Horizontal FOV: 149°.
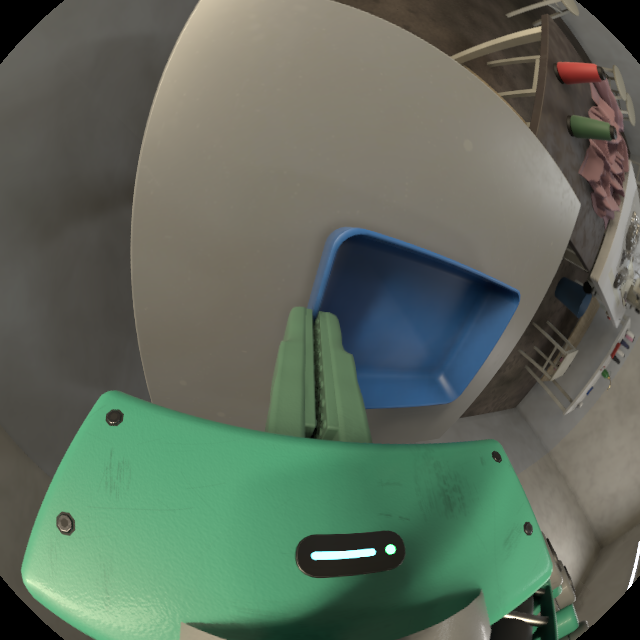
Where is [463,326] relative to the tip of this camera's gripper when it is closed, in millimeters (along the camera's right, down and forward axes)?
(133, 11, 48)

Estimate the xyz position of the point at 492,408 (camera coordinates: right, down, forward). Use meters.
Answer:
(2.118, 1.087, 2.381)

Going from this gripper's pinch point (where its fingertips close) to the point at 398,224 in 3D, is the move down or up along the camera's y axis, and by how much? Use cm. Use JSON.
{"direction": "up", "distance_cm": 5.4}

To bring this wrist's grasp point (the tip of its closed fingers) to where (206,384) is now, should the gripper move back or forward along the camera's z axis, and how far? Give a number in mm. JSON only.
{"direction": "forward", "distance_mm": 36}

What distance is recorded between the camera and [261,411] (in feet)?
0.689

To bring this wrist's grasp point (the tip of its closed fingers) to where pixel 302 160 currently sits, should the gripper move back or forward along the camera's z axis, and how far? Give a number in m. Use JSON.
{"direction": "back", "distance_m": 0.035}

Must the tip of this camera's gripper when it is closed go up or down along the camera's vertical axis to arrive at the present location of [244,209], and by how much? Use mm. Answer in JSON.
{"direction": "up", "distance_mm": 54}

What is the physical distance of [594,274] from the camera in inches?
17.75

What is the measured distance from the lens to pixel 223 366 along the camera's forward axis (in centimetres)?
17.5

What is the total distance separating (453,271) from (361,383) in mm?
111

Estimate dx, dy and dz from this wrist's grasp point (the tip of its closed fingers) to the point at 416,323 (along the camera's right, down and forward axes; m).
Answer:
(0.080, 0.008, 0.034)

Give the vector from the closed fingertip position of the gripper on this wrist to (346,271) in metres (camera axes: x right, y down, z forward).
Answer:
(0.022, -0.024, 0.001)

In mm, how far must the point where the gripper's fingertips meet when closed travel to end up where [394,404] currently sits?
103

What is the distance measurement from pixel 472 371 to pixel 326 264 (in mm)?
168

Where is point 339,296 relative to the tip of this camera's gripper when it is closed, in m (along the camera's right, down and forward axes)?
(0.018, -0.010, 0.009)

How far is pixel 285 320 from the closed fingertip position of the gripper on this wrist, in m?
0.024

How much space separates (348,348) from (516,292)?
0.137 metres

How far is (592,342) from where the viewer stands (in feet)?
5.524

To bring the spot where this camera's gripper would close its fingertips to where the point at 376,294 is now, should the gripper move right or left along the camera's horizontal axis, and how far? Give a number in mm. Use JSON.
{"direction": "right", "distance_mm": 43}

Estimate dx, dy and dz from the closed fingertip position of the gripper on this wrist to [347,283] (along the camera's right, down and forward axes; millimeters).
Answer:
(23, -17, 5)
